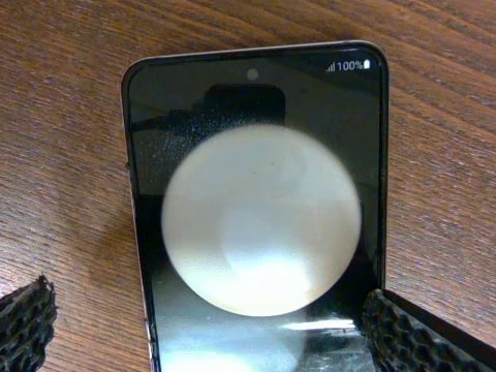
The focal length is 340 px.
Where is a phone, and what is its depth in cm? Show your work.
Pixel: (255, 123)
Opposite edges: (134, 208), (385, 205)
Apparent size = sqrt((385 - 134)^2 + (208 - 205)^2) = 251 px
Actual size ≈ 7.3 cm
Distance from the camera = focal length * actual size / apparent size = 340 * 7.3 / 251 = 9.9 cm
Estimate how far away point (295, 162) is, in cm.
9.3
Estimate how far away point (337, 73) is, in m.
0.091
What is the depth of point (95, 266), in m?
0.109
